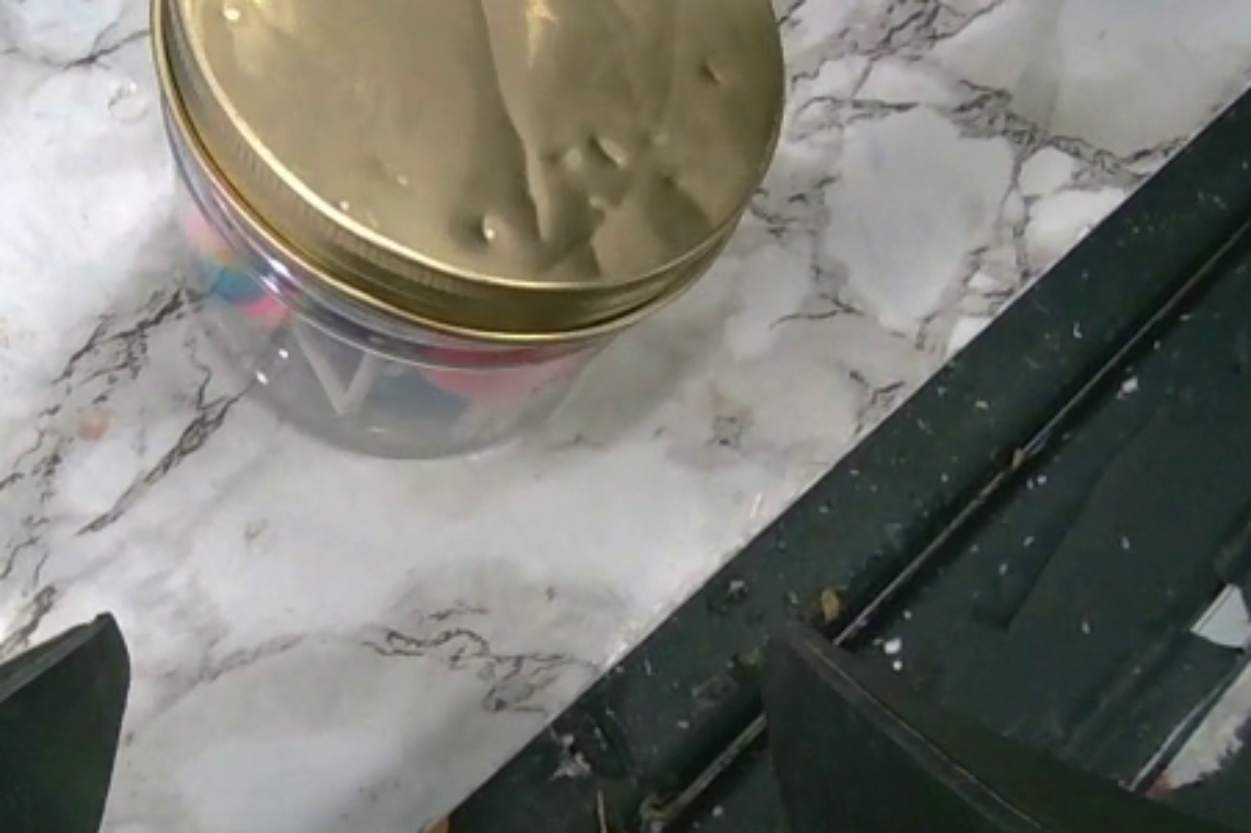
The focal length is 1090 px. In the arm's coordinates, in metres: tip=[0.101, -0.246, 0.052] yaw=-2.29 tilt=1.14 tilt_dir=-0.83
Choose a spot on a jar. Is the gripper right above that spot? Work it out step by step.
Jar: at (471, 73)
Spot straight below the gripper: (395, 683)
Offset right in the picture ≈ -0.003 m
Offset up in the picture ≈ 0.068 m
Picture right, in the arm's axes = (cos(yaw), sin(yaw)) = (cos(-2.29), sin(-2.29)) = (-0.659, -0.752)
Picture up, in the arm's axes = (-sin(yaw), cos(yaw)) = (0.752, -0.659)
Move = offset right · picture right + offset up · picture up = -0.003 · (-0.659, -0.752) + 0.068 · (0.752, -0.659) = (0.053, -0.043) m
New position = tip + move = (0.101, -0.246) + (0.053, -0.043) = (0.154, -0.289) m
Length of the move = √(0.053² + (-0.043)²) = 0.068 m
Lined up (within 0.02 m)? 0.068 ≥ 0.02, so no
